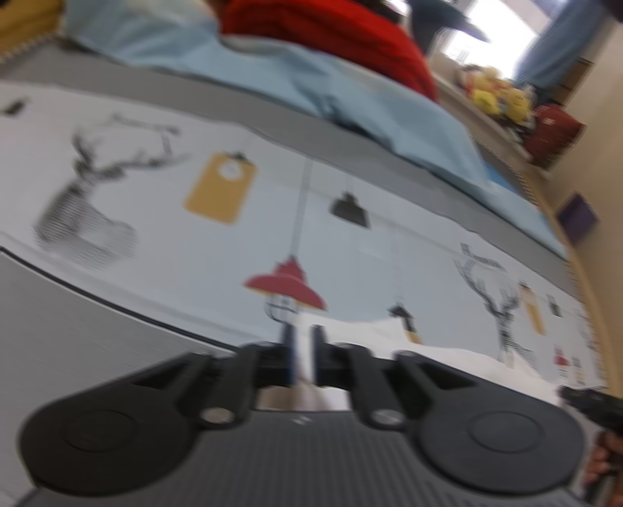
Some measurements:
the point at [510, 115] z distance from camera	102 cm
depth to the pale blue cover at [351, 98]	53 cm
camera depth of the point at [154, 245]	25 cm
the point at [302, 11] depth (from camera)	44 cm
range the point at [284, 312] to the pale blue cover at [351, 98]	48 cm
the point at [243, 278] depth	27 cm
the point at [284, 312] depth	26 cm
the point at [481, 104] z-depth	96 cm
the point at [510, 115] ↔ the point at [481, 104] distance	24 cm
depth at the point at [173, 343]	21 cm
